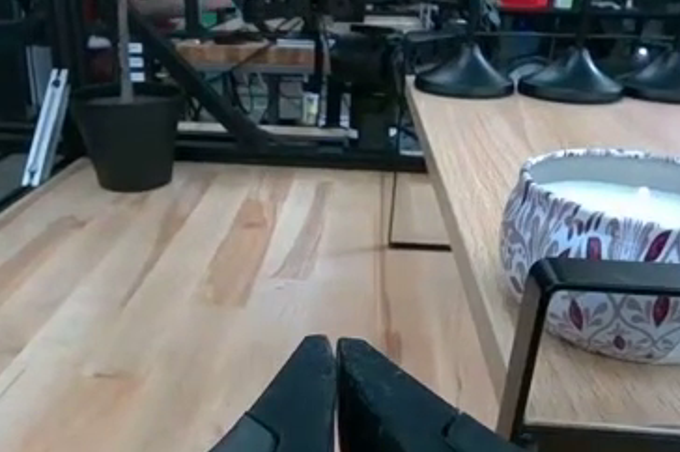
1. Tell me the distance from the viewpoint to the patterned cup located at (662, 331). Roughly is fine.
Depth: 13 cm.
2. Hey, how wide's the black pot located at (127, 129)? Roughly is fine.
Somewhere near 9 cm.
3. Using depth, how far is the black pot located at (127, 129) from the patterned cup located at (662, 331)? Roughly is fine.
It's about 56 cm.
